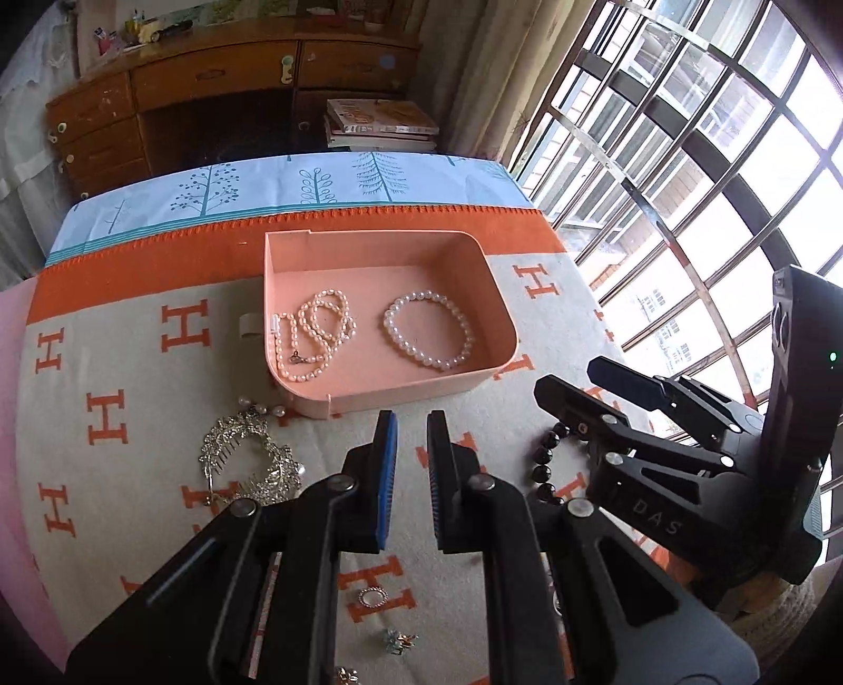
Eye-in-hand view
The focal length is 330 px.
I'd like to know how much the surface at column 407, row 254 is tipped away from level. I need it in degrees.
88
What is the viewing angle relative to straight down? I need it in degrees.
32
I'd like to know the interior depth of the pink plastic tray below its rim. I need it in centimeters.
4.4
